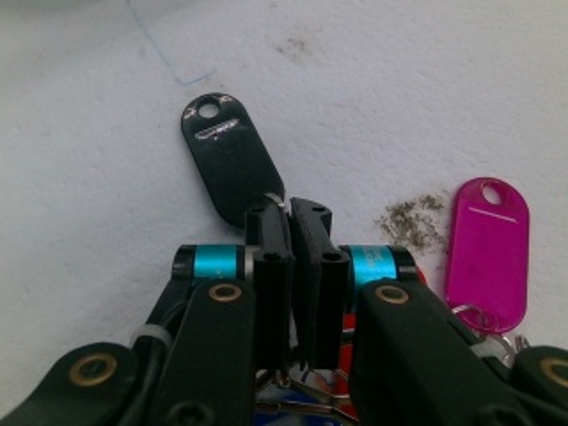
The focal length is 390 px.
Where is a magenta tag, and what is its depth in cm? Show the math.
Pixel: (489, 258)
Edges: (449, 253), (527, 257)
Apparent size = √((527 − 449)² + (257 − 253)²) = 78 px
Real size ≈ 2.3 cm
Depth = focal length × real size ÷ apparent size = 390 × 2.3 ÷ 78 = 11.5 cm
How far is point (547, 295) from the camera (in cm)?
11.2
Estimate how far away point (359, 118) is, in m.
0.128
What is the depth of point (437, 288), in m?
0.112
